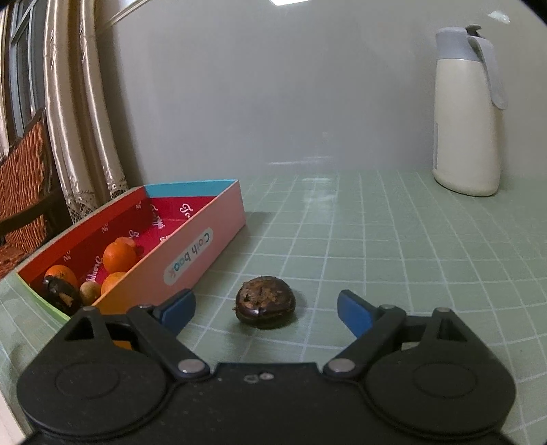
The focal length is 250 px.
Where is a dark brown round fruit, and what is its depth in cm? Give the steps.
Pixel: (265, 300)
Opposite edges: (237, 295), (294, 309)
Span in the image = sqrt((294 - 237)^2 + (309 - 295)^2) = 59 px
Physical span: about 4.1 cm
Distance = focal length * physical span / span in the image = 250 * 4.1 / 59 = 17.4 cm
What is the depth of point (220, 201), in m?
0.25
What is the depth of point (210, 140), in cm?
54.1
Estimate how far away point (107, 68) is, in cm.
51.4
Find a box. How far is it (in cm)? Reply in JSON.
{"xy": [173, 255], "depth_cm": 18.9}
